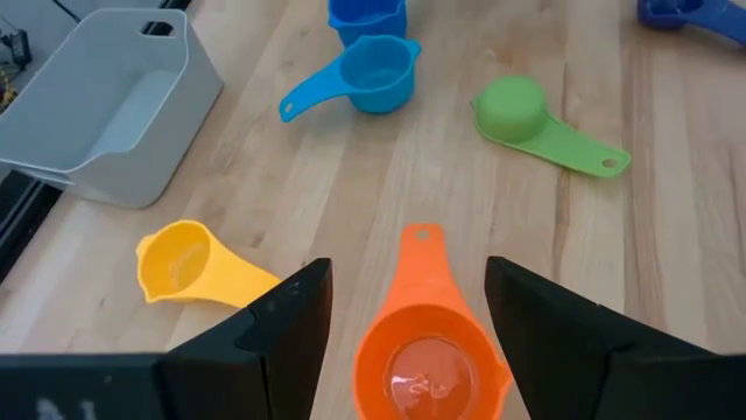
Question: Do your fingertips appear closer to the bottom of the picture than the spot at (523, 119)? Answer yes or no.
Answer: Yes.

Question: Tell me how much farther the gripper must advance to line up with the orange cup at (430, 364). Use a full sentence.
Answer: The forward offset of the orange cup at (430, 364) from the gripper's fingertips along the gripper's pointing direction is 0.107 m.

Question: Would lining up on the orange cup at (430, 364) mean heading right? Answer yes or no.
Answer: Yes.

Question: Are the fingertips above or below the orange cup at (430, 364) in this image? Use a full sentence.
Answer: In the image, the fingertips are above the orange cup at (430, 364).

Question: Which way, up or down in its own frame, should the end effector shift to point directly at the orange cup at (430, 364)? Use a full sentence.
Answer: To aim directly at the orange cup at (430, 364), the end effector must shift, in its own frame, down.

